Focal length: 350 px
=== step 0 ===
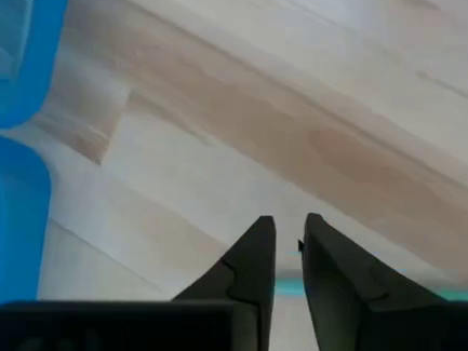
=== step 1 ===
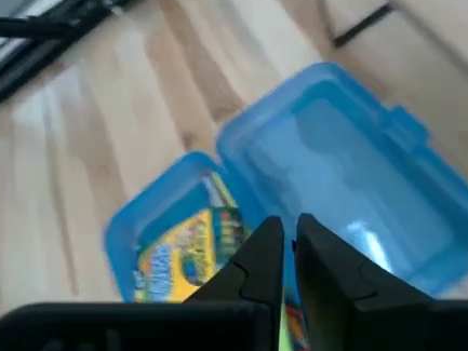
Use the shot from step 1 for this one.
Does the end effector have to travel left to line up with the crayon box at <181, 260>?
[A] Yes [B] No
[A]
